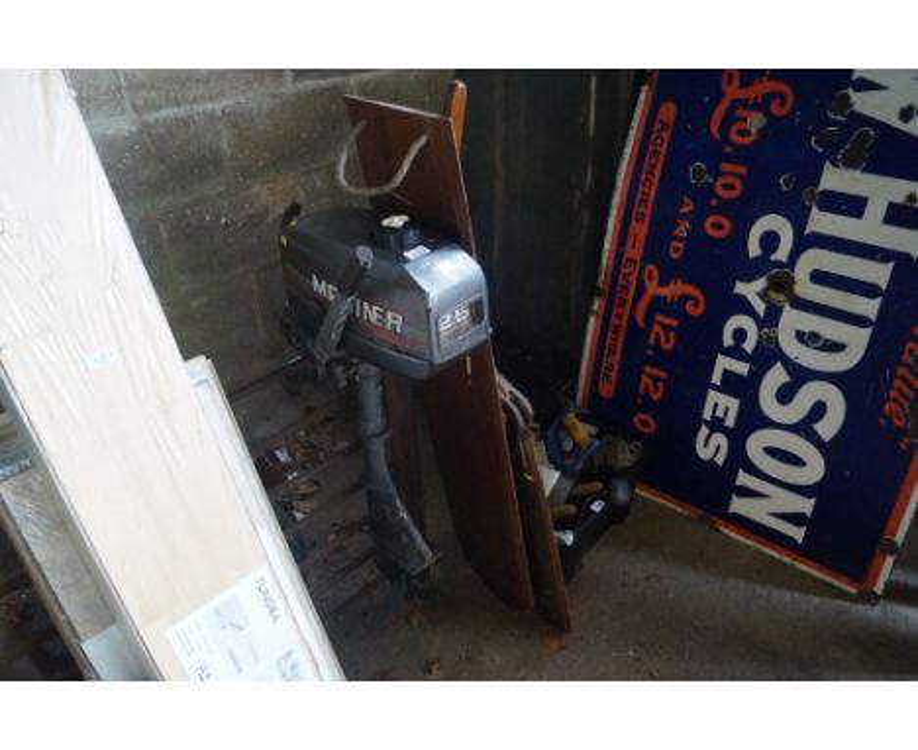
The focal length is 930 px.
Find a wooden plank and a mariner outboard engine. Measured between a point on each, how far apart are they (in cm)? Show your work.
Wooden plank: at (469, 375), depth ≈ 216.5 cm
Mariner outboard engine: at (379, 326), depth ≈ 187.4 cm
Gap across the image ≈ 21.0 cm
Depth gap = 216.5 - 187.4 = 29.1 cm
Distance = √(gap across the image² + depth gap²) = √(21.0² + 29.1²) = 35.9 cm
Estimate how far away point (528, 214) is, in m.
2.983
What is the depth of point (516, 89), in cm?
277.2
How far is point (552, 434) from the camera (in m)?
2.760
